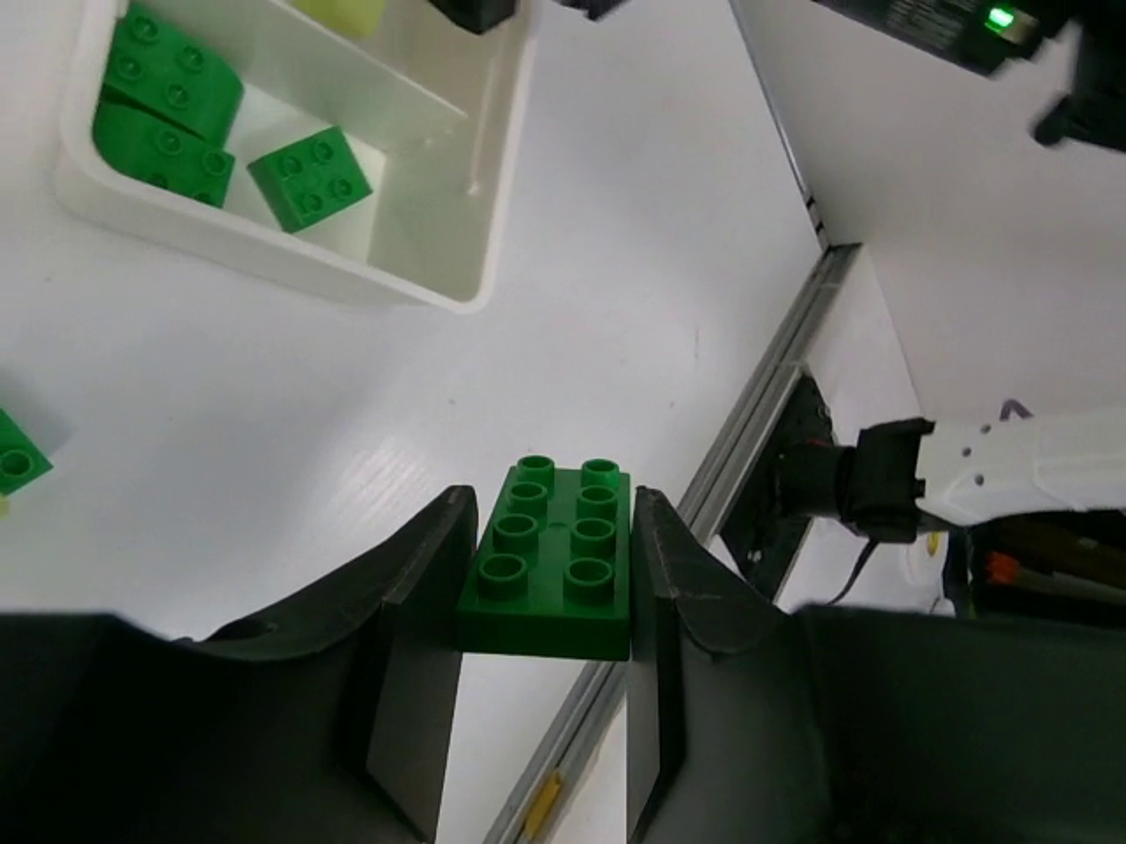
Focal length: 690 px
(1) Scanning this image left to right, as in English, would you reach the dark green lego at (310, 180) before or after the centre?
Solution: before
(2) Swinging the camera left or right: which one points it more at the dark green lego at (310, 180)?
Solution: left
